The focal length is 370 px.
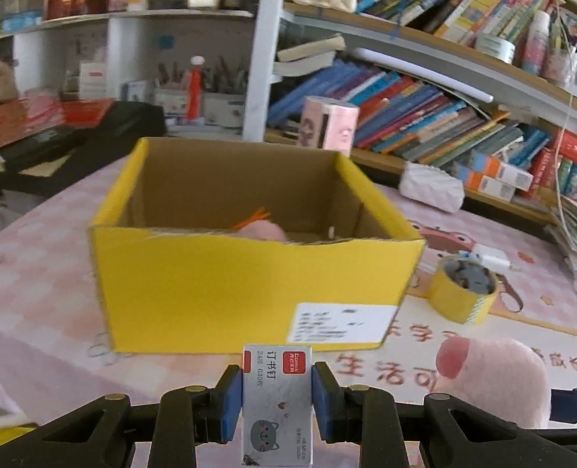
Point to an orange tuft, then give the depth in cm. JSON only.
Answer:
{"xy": [256, 216], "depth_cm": 40.8}

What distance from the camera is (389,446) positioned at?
0.214 feet

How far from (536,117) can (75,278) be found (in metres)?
1.022

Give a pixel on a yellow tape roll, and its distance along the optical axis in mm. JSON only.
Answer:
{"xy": [465, 291], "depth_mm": 363}

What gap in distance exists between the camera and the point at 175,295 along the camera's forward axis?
247mm

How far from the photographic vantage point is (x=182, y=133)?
842 millimetres

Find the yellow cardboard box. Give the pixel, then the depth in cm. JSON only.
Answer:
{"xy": [249, 298], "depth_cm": 25.9}

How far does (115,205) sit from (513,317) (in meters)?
0.469

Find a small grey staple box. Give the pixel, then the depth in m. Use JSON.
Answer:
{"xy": [277, 407], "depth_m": 0.128}

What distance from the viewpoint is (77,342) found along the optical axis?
268mm

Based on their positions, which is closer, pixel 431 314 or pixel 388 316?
pixel 388 316

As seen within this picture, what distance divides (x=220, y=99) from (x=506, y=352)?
2.889 feet

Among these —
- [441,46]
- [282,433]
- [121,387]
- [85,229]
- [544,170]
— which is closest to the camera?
[282,433]

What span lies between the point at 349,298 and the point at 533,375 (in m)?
0.150

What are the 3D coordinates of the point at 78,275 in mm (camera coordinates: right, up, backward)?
(-221, -38, -343)

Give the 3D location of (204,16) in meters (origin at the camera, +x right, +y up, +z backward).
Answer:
(-0.205, 0.559, -0.800)

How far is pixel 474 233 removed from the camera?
0.621m

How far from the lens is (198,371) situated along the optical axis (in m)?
0.270

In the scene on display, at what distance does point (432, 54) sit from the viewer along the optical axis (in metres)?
0.710

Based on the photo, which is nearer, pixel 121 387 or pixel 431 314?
pixel 121 387

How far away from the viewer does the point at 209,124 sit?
0.918 metres
